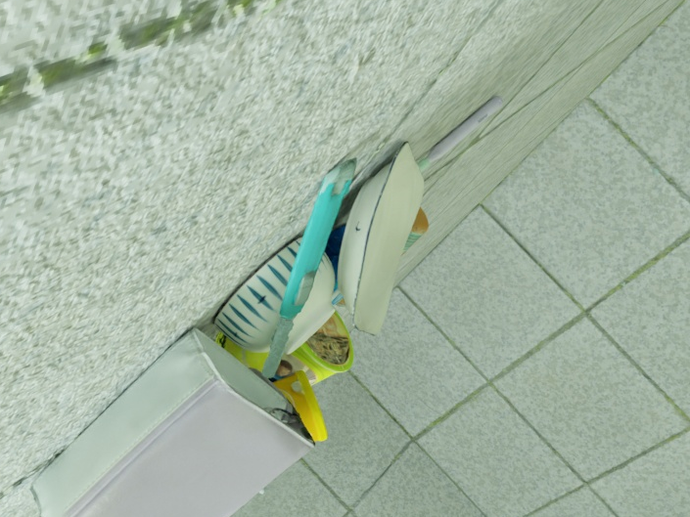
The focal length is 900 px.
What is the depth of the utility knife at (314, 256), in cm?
70.3
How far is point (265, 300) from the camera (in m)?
0.755
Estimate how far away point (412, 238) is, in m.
1.008
